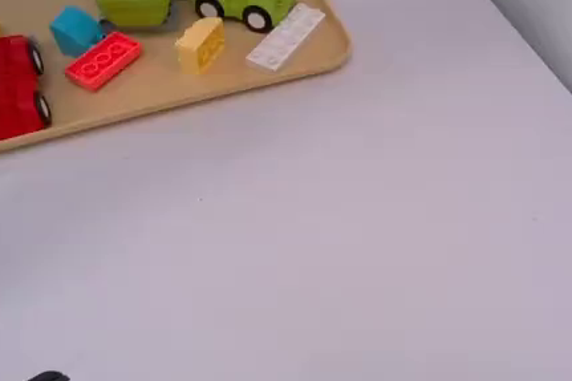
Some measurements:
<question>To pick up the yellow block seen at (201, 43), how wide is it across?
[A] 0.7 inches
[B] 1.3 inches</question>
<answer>[B] 1.3 inches</answer>
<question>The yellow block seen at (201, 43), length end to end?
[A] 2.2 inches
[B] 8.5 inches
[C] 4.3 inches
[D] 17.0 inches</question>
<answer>[A] 2.2 inches</answer>
